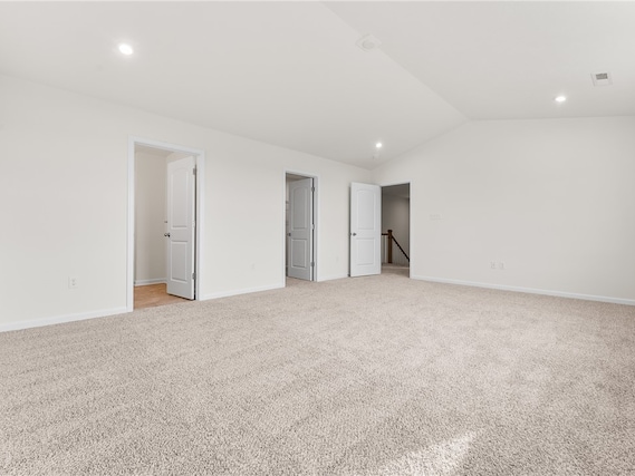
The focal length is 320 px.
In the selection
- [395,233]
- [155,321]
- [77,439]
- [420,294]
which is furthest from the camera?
[395,233]

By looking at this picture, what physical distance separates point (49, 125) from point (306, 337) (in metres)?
3.27

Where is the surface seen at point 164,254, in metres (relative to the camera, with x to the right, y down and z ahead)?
(-2.93, 0.32, 6.32)

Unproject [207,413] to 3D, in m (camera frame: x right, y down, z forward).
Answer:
(-0.56, 0.89, 1.66)

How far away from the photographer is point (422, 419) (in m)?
1.57

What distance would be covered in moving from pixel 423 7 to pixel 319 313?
9.99ft

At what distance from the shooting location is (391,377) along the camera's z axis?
2047 mm

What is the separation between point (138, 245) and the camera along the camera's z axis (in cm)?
604

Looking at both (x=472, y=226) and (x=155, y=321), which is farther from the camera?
(x=472, y=226)

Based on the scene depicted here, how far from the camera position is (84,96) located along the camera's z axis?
3.49m

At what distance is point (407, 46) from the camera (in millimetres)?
3189

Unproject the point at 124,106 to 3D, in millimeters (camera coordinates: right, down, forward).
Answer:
(-2188, -1495, 3752)

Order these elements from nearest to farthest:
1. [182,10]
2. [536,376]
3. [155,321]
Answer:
[536,376] < [182,10] < [155,321]

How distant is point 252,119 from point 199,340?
117 inches

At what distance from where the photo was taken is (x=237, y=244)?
4883 millimetres

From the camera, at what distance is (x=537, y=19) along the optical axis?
8.23ft

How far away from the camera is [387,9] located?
2.65 m

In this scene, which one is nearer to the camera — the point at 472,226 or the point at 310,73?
the point at 310,73

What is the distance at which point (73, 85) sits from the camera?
3.30 metres

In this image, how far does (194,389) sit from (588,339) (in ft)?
10.5

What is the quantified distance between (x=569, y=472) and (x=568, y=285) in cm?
430

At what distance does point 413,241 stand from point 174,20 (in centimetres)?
513
